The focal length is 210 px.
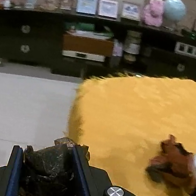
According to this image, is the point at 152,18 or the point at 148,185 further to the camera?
the point at 152,18

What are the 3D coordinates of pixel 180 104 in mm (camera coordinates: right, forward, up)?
(243, 596, -17)

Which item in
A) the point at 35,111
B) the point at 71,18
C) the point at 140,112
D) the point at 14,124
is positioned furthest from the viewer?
the point at 71,18

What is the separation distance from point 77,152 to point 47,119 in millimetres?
975

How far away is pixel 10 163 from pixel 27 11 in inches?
54.53

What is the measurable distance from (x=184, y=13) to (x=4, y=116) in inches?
56.07

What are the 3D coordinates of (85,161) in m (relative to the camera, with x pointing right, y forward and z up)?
(-0.006, 0.102, -0.031)

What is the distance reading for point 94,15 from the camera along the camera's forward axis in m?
1.373

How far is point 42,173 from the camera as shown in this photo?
104mm

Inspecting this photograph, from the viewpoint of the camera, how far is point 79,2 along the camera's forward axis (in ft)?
4.441

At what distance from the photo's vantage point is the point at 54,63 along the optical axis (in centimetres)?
147.5

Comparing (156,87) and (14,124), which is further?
(14,124)

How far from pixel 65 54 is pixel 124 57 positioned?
1.585 feet

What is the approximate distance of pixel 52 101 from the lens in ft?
3.937

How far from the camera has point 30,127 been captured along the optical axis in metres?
0.978

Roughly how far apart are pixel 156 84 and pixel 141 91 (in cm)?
9.8

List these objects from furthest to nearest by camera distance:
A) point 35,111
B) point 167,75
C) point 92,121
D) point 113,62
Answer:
point 113,62 → point 167,75 → point 35,111 → point 92,121

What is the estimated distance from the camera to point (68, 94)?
129.1 centimetres

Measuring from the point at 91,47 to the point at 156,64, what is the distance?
47.2cm

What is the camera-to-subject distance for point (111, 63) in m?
1.663

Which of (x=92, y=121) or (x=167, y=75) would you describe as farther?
(x=167, y=75)

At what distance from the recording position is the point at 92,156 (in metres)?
0.358

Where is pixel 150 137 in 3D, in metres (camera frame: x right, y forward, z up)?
(0.113, 0.439, -0.080)
